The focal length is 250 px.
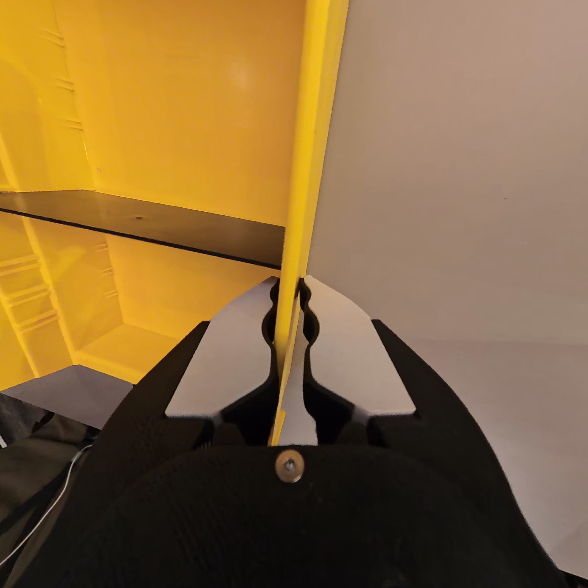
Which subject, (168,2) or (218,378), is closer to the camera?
(218,378)

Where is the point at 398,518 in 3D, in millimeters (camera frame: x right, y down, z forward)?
(18, 39, 43)

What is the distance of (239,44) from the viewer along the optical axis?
13.7cm

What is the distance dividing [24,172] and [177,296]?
0.124 meters

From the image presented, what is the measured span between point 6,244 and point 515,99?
0.307 m

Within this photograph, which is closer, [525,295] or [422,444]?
[422,444]

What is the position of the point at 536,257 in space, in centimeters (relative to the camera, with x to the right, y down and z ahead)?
(14.0, -2.1, 14.3)

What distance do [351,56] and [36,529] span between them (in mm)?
581

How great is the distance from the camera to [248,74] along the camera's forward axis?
5.58 inches

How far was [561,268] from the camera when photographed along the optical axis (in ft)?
0.465

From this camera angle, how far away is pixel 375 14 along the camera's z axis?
12.1 centimetres

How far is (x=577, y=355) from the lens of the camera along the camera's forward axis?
0.518 ft

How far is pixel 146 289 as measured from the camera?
0.735 ft

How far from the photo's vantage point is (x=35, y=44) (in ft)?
0.495

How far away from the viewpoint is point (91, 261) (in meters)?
0.210

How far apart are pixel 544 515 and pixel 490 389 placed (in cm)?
14.8

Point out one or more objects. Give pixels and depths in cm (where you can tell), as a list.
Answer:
- black divider (143, 219): 15.1 cm
- yellow bin (318, 127)

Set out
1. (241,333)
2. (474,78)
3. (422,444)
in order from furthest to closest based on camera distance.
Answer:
(474,78) > (241,333) > (422,444)
